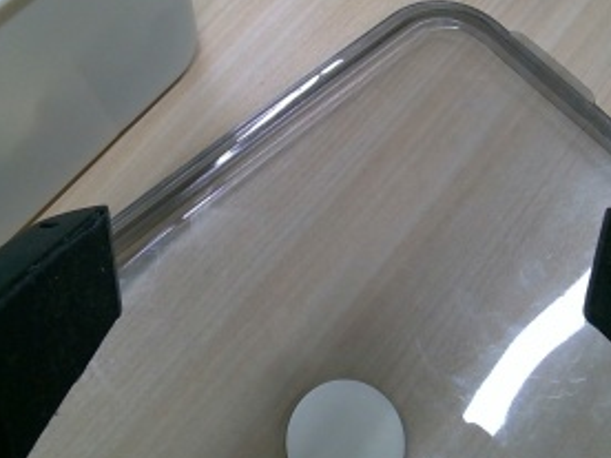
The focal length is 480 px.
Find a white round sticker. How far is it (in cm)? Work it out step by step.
Position in the image: (348, 436)
Opposite edges: (286, 433), (404, 433)
Size in pixels = 404 - 286 = 118 px
Actual size ~ 3.4 cm
Distance = focal length * actual size / size in pixels = 480 * 3.4 / 118 = 13.8 cm
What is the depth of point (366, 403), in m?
0.14
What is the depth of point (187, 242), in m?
0.16
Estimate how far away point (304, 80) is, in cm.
18.5
